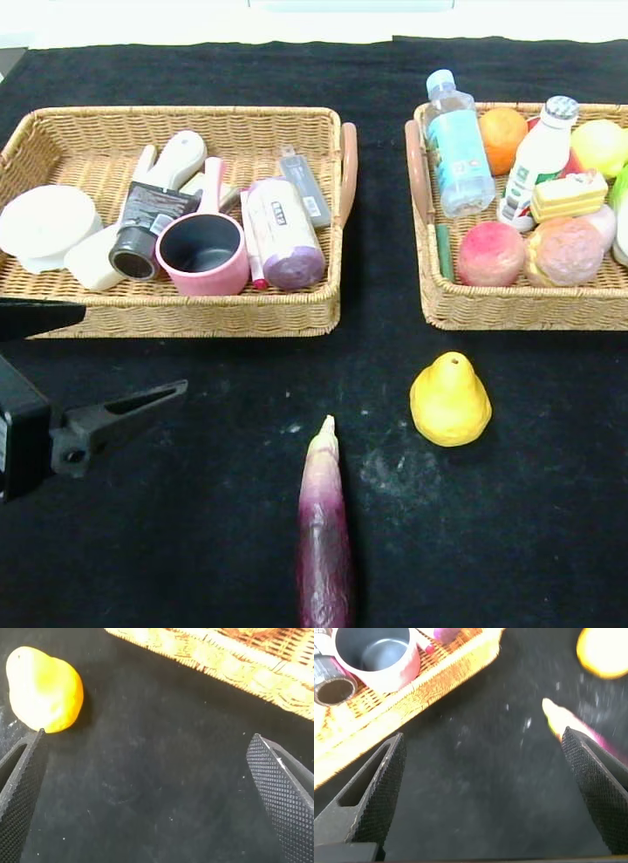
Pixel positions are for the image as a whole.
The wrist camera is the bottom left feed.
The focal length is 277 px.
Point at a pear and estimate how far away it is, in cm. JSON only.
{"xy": [45, 689], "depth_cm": 24.4}
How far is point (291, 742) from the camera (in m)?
0.24
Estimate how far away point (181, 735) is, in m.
0.27
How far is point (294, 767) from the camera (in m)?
0.10
